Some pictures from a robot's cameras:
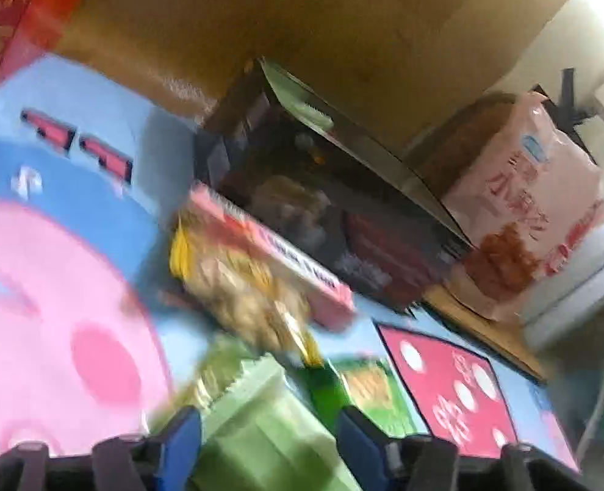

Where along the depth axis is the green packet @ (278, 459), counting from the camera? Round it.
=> Approximately 13 centimeters.
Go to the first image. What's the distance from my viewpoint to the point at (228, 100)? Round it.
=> Approximately 31 centimeters.
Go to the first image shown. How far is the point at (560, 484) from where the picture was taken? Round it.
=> Approximately 7 centimeters.
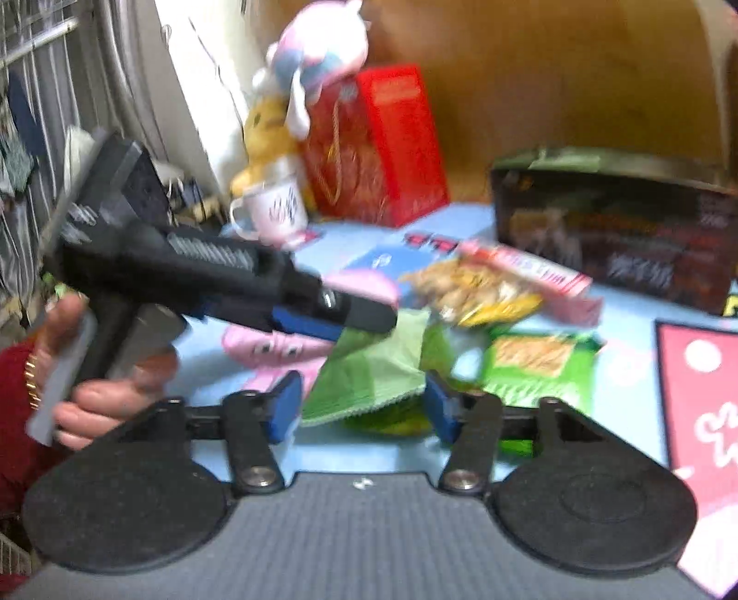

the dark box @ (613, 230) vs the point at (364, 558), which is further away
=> The dark box @ (613, 230).
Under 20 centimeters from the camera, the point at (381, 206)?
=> No.
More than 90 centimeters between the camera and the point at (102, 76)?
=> Yes.
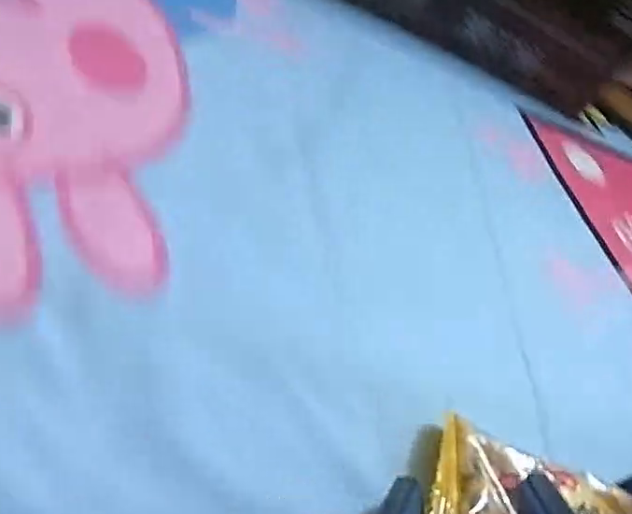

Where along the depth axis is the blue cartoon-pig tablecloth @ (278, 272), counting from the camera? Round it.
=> Approximately 19 centimeters.
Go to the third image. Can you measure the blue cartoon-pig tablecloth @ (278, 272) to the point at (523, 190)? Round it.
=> Approximately 14 centimeters.
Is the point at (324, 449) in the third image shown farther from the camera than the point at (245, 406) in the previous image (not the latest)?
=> Yes.
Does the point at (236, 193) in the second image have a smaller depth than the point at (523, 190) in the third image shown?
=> No.
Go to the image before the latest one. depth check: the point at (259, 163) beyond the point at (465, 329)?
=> Yes.
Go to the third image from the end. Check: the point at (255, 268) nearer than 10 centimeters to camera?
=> No.
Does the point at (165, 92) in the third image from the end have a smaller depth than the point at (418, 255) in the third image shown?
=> No.
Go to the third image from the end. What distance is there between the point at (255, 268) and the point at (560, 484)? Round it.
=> Approximately 17 centimeters.
